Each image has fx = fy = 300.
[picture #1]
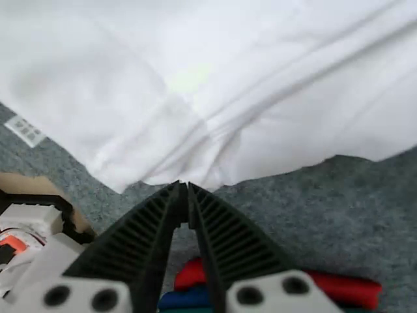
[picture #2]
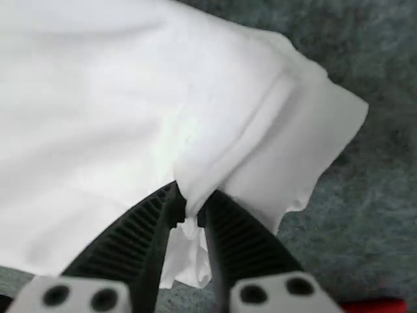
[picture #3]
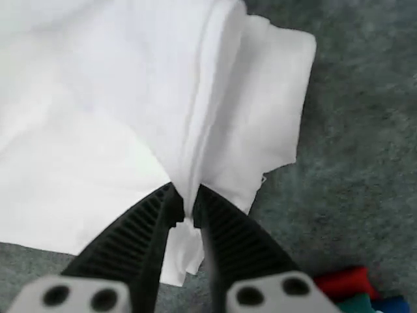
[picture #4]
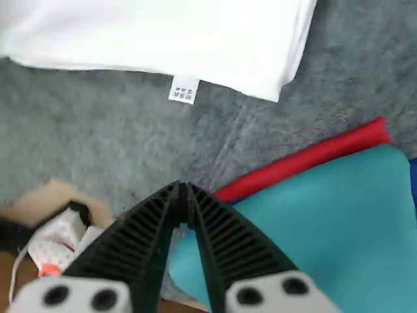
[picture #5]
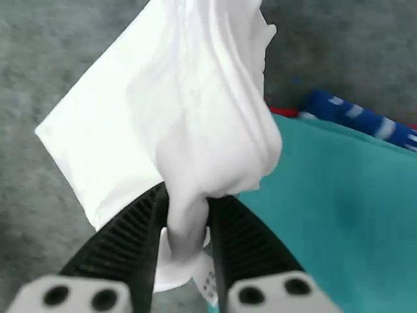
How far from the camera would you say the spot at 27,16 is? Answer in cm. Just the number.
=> 21.3
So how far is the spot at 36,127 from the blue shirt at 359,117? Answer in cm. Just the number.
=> 23.4
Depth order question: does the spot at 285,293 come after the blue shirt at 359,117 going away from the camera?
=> no
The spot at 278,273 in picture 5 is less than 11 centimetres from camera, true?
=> yes
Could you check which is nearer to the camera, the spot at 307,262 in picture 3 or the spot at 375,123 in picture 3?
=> spot at 375,123 in picture 3
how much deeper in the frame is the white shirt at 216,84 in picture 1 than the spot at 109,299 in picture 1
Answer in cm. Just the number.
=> 5.5
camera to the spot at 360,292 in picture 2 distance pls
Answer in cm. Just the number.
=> 19.1
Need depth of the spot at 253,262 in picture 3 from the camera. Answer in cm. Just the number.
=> 8.7
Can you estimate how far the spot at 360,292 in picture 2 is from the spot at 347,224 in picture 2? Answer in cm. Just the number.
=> 7.2
